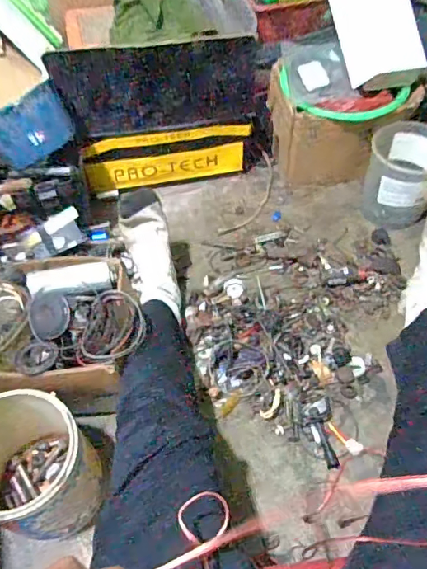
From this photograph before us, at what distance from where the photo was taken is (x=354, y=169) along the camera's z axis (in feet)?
3.894

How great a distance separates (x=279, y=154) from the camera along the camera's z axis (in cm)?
122.6

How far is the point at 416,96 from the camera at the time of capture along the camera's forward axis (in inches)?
42.88

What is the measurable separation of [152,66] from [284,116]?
31.7cm

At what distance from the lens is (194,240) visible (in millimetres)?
1134

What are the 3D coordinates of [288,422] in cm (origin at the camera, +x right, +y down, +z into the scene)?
(13.3, 24.8, 82.2)

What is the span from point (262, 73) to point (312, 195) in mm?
297

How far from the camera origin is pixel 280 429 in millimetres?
815

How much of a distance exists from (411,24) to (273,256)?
0.553 metres

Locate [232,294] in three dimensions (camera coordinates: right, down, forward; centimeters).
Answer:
(3.9, 2.6, 99.6)

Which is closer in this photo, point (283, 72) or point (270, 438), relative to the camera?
point (270, 438)

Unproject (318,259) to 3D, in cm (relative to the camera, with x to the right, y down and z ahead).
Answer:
(23.1, -5.0, 105.9)

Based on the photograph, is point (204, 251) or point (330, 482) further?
point (204, 251)

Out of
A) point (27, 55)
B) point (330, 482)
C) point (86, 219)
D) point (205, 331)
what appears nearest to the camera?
point (330, 482)

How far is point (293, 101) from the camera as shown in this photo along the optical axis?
1.119 meters

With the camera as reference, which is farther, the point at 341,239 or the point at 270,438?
the point at 341,239

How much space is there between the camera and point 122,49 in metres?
1.070

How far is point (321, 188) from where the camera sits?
1.228 meters

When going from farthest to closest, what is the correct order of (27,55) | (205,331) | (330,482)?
(27,55) → (205,331) → (330,482)

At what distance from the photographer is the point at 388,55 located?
1067 millimetres

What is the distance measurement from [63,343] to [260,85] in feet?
2.609

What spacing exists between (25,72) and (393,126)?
32.59 inches

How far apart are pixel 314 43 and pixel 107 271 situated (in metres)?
0.734
